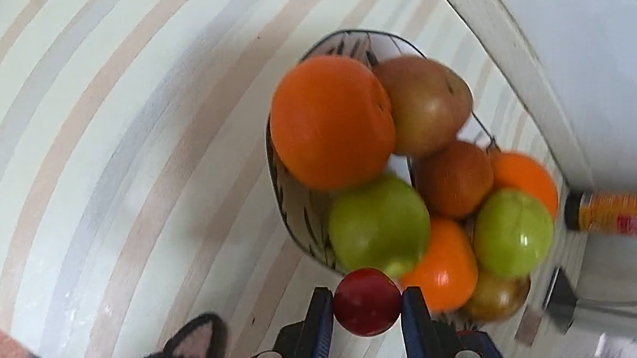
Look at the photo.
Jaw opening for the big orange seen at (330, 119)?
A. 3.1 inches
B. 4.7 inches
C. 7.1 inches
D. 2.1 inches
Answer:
D
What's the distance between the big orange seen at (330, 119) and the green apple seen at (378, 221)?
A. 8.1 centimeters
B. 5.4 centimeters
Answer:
B
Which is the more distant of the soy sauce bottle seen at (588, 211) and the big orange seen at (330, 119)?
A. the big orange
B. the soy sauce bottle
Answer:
B
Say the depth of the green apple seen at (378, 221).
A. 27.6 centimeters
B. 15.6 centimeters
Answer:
B
